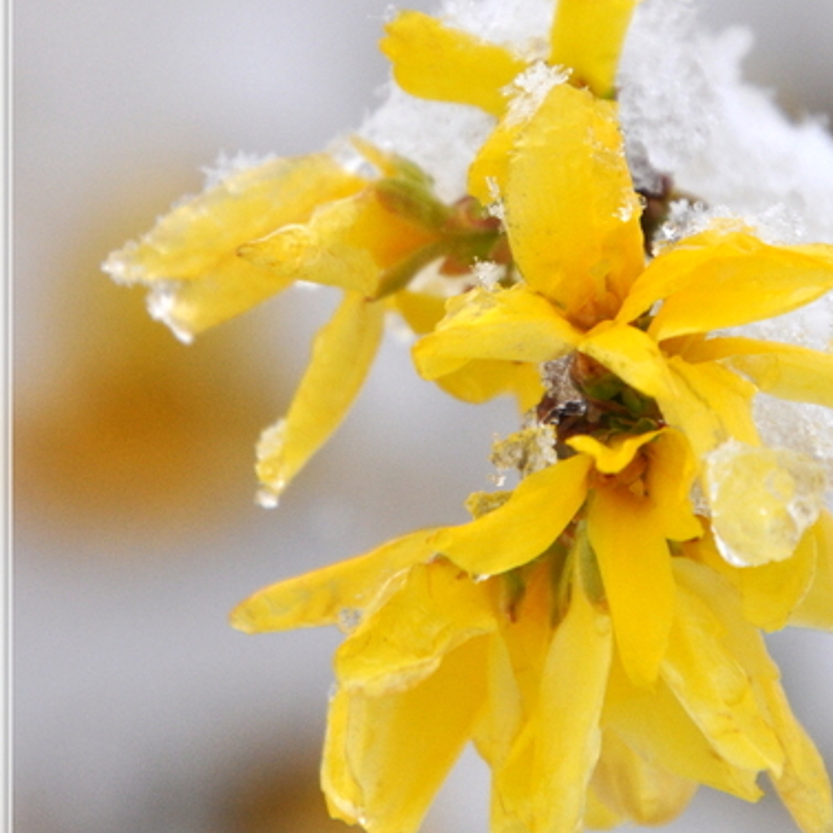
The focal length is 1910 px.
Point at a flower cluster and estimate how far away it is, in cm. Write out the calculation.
Pixel: (604, 443)
Endpoints: (471, 1), (666, 814)
Size in pixels = √((666 − 471)² + (814 − 1)²) = 836 px
True size ≈ 4.1 cm
Distance = focal length × true size / size in pixels = 1910 × 4.1 / 836 = 9.4 cm
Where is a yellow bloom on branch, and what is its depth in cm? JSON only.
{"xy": [577, 657], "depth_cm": 9.3}
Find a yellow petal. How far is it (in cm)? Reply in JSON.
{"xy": [568, 732], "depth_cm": 9.1}
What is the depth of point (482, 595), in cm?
9.5
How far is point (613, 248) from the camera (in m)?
0.095
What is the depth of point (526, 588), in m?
0.098
